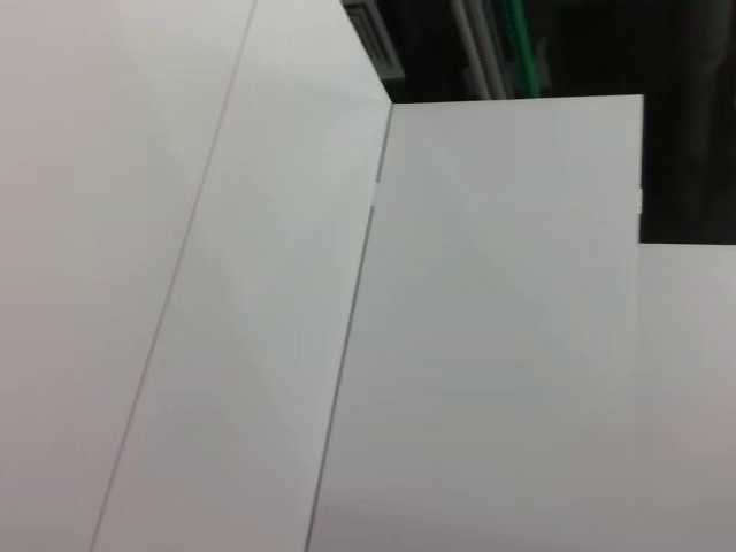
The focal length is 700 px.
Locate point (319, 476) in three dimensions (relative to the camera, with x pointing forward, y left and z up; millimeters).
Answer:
(898, 53, -253)

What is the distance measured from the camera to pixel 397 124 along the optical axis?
1.10m

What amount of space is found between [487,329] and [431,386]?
0.11 meters

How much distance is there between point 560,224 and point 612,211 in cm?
7.2

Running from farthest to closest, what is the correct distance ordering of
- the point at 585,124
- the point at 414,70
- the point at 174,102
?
the point at 414,70 > the point at 585,124 > the point at 174,102

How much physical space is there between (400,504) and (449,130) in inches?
21.78

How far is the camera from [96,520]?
1.817 feet

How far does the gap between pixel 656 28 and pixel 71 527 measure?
2.41 meters

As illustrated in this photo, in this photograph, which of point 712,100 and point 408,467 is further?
point 712,100

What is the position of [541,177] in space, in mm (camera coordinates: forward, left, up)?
(1014, -260, 146)

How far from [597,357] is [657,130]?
2025 millimetres

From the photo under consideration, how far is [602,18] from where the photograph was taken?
7.840 feet

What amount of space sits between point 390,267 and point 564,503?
0.38m

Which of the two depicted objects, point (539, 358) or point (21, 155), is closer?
point (21, 155)

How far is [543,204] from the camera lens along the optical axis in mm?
996

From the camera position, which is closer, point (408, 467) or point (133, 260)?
point (133, 260)

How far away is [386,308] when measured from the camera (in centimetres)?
97.4

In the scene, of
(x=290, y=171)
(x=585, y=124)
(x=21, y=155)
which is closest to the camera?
(x=21, y=155)

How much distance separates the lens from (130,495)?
0.59m

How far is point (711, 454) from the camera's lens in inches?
49.56

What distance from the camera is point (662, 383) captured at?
4.367ft

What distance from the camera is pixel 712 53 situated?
2361 mm

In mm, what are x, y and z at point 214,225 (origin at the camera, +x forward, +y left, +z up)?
(698, 145, 53)
